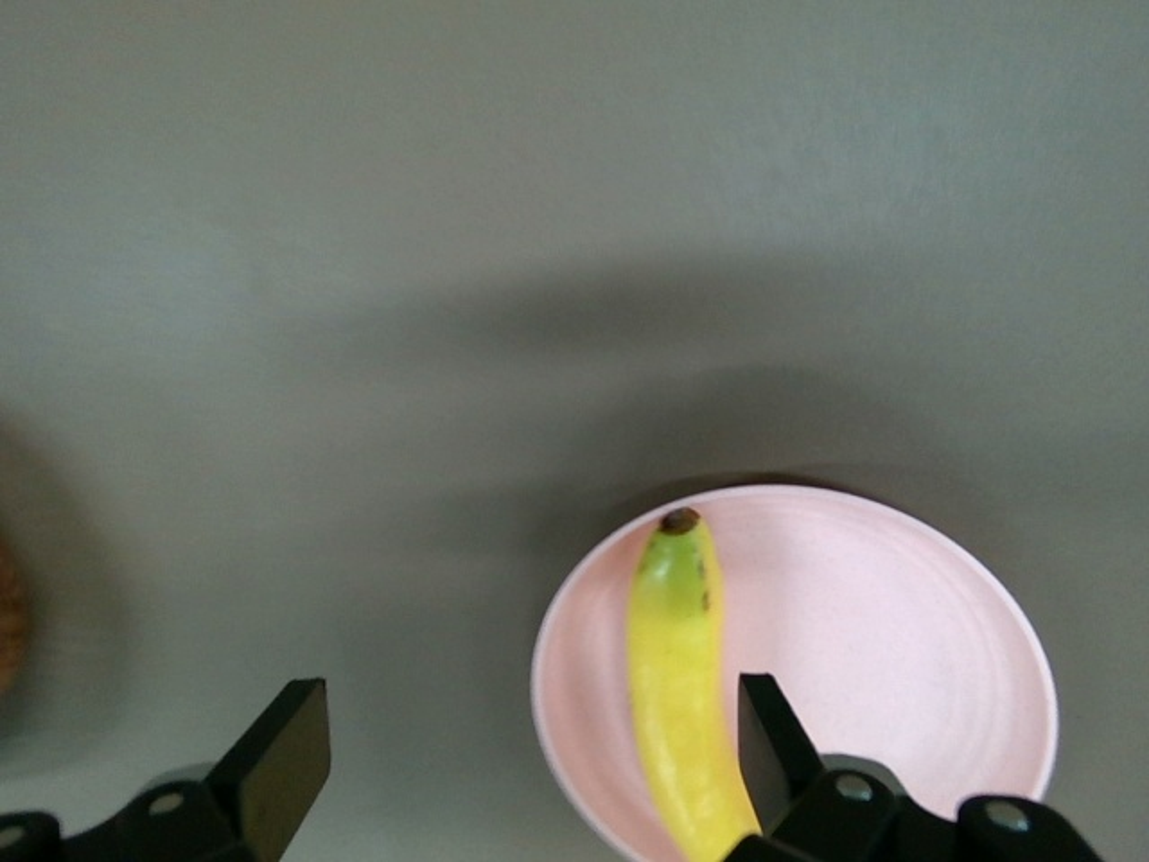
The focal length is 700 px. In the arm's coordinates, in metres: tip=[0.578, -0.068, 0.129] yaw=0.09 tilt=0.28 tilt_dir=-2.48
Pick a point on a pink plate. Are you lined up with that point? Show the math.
Pink plate: pixel (878, 665)
Spot straight below the gripper: (624, 495)
Error right in the picture ~ 0.106 m
Error up in the picture ~ -0.065 m
Picture right, in the arm's axes = (cos(yaw), sin(yaw)) = (cos(0.09), sin(0.09)) = (0.996, 0.090)
Picture up, in the arm's axes = (-sin(yaw), cos(yaw)) = (-0.090, 0.996)
Move = error right * picture right + error up * picture up = 0.106 * (0.996, 0.090) + (-0.065) * (-0.090, 0.996) = (0.111, -0.055) m
Goal = tip + move = (0.578, -0.068) + (0.111, -0.055) = (0.689, -0.123) m
Length of the move = sqrt(0.111**2 + (-0.055)**2) = 0.124 m
Lined up (within 0.02 m)? 0.124 >= 0.02, so no
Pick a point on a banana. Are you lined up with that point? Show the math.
Banana: pixel (681, 703)
Spot straight below the gripper: (624, 495)
Error right in the picture ~ 0.029 m
Error up in the picture ~ -0.073 m
Picture right, in the arm's axes = (cos(yaw), sin(yaw)) = (cos(0.09), sin(0.09)) = (0.996, 0.090)
Picture up, in the arm's axes = (-sin(yaw), cos(yaw)) = (-0.090, 0.996)
Move = error right * picture right + error up * picture up = 0.029 * (0.996, 0.090) + (-0.073) * (-0.090, 0.996) = (0.035, -0.070) m
Goal = tip + move = (0.578, -0.068) + (0.035, -0.070) = (0.613, -0.138) m
Length of the move = sqrt(0.035**2 + (-0.070)**2) = 0.078 m
Lined up (within 0.02 m)? 0.078 >= 0.02, so no
